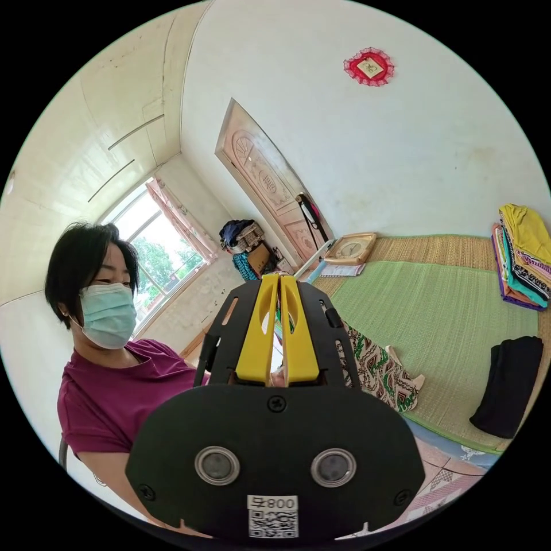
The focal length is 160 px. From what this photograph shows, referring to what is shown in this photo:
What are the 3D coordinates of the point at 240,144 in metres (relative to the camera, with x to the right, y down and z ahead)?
(-0.426, -1.585, 1.481)

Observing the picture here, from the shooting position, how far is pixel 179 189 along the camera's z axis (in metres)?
2.611

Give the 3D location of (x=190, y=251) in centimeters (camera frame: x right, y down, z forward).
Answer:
(-183.8, -60.2, 310.2)

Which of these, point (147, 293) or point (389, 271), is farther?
point (147, 293)

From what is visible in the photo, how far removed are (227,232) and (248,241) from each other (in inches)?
15.29

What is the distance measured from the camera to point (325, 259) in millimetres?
1301

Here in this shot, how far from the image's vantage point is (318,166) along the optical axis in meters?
1.069

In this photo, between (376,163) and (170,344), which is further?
(170,344)

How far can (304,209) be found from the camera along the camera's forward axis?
59.45 inches

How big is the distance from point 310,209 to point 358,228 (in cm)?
50.4

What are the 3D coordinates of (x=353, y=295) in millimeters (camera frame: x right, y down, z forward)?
(464, 95, 911)

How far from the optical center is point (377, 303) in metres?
0.749

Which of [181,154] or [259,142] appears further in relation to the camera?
[181,154]

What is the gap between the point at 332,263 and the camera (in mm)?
1269

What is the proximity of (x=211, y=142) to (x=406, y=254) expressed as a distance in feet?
8.615

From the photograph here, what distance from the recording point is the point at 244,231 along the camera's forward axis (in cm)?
243.9

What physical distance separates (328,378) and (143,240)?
397.7 centimetres

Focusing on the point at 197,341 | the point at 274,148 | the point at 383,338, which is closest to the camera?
the point at 383,338

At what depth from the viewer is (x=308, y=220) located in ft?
5.180

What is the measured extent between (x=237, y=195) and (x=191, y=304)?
92.14 inches

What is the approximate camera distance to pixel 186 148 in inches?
88.67

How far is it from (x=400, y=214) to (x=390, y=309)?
0.664m

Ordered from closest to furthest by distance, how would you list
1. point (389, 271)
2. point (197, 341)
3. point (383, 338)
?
point (383, 338) → point (389, 271) → point (197, 341)
